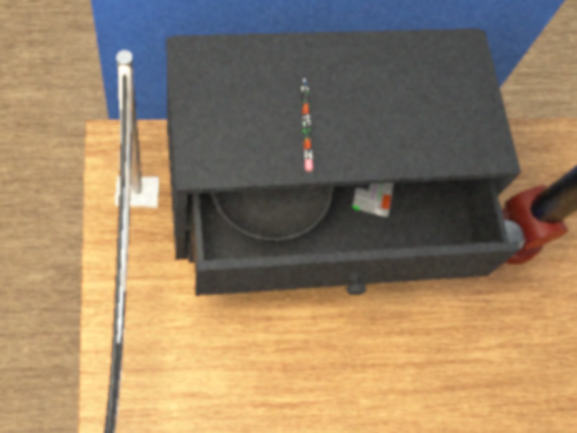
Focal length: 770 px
Prompt: distance from camera to the surface at (139,403)? Use a full sentence.
Response: In camera coordinates, the surface at (139,403) has a depth of 45.2 inches.

Prompt: distance from camera to the surface at (521,322)? Use a full sentence.
Response: In camera coordinates, the surface at (521,322) has a depth of 50.7 inches.

Prompt: distance from camera to the surface at (464,377)? Use a full sentence.
Response: In camera coordinates, the surface at (464,377) has a depth of 48.7 inches.

Prompt: distance from camera to the surface at (94,237)? Use a full sentence.
Response: In camera coordinates, the surface at (94,237) has a depth of 48.7 inches.

Prompt: distance from camera to the surface at (337,247)? Use a full sentence.
Response: In camera coordinates, the surface at (337,247) has a depth of 44.5 inches.

Prompt: distance from camera to the surface at (427,207)? Use a full sentence.
Response: In camera coordinates, the surface at (427,207) has a depth of 46.3 inches.

Prompt: How far away does the surface at (172,52) sit from the point where this was shot? Use a full sentence.
Response: By my estimate, the surface at (172,52) is 41.9 inches from the camera.

